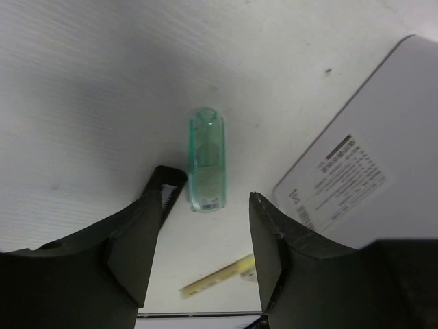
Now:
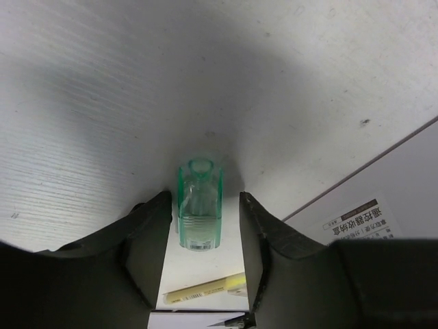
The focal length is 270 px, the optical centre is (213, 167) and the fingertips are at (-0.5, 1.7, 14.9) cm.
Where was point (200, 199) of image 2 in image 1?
[208, 147]
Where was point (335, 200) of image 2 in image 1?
[320, 147]
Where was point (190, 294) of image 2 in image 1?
[206, 283]
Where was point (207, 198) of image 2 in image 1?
[214, 145]
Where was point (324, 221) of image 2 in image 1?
[314, 166]
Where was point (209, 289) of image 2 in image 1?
[224, 275]
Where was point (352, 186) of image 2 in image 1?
[331, 132]
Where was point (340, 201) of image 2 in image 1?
[324, 146]
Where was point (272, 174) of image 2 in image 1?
[265, 128]
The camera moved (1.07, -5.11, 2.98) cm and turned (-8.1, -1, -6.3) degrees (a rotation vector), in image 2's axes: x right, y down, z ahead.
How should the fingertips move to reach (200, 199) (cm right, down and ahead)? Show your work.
Same point in image 1: (208, 147)
Lens distortion: small
Corrected for the turn = (208, 147) rotated by (8.1, 1, 6.3) degrees = (217, 108)
Shift in y = 108 - 199 = -91 px
Pixels from centre = 108 - 167 = -59 px
Depth = (focal length · move down - pixels from centre · move ahead) / shift = (270 · (-5.11) - (-59) · 2.98) / (-91) = (-1379.7 - (-175.82)) / (-91) = -1203.88 / (-91) = 13.2 cm
Right of the camera = (x - centre x) · depth / focal length = (200 - 213) · 13.2 / 270 = -0.6 cm
Down from the camera = (y - centre y) · depth / focal length = (199 - 167) · 13.2 / 270 = 1.6 cm
Offset = (right, down, depth) - fingertips = (-0.6, 1.6, 13.2) - (-0.5, 1.7, 14.9) = (-0.1, -0.1, -1.7) cm
Between the fingers? maybe
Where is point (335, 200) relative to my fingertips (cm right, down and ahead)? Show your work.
Same point in image 1: (320, 147)
Lens distortion: small
Corrected for the turn = (320, 147) rotated by (8.1, 1, 6.3) degrees = (331, 120)
Shift in y = 120 - 200 = -80 px
Pixels from centre = 120 - 167 = -47 px
Depth = (focal length · move down - pixels from centre · move ahead) / shift = (270 · (-5.11) - (-47) · 2.98) / (-80) = (-1379.7 - (-140.06)) / (-80) = -1239.64 / (-80) = 15.5 cm
Right of the camera = (x - centre x) · depth / focal length = (335 - 213) · 15.5 / 270 = 7.0 cm
Down from the camera = (y - centre y) · depth / focal length = (200 - 167) · 15.5 / 270 = 1.9 cm
Offset = (right, down, depth) - fingertips = (7.0, 1.9, 15.5) - (-0.5, 1.7, 14.9) = (7.5, 0.2, 0.6) cm
Between the fingers? no
